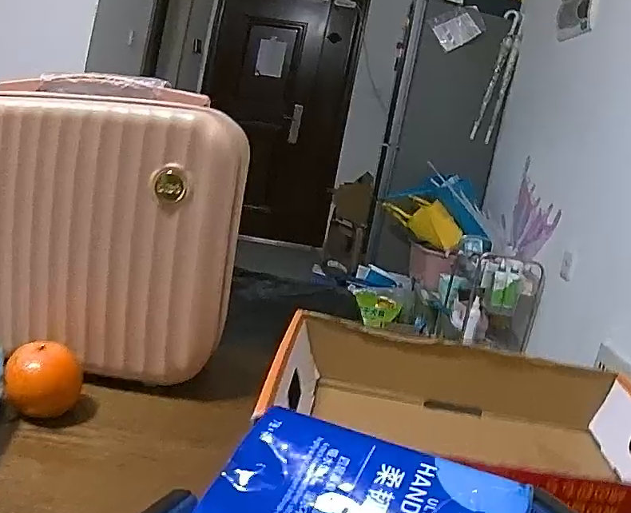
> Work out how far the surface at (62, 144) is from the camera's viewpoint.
43.5 cm
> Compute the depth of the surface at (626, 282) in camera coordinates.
144.0 cm
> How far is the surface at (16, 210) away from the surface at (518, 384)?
47.8 cm
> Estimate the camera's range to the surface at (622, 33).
165.4 cm
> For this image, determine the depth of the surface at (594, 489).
31.8 cm
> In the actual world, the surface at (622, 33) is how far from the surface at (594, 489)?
179.1 cm
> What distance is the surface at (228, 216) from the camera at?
46.6 cm
